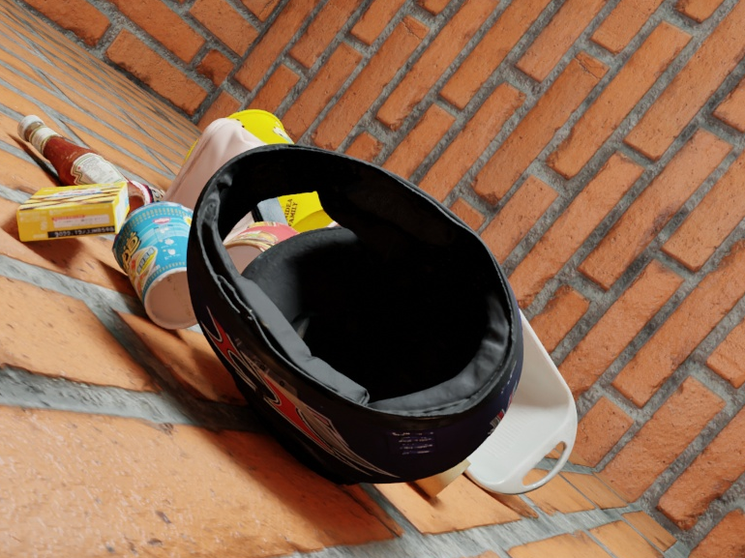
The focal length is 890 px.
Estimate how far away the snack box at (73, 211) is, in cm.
84.3
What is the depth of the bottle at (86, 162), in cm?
108.0
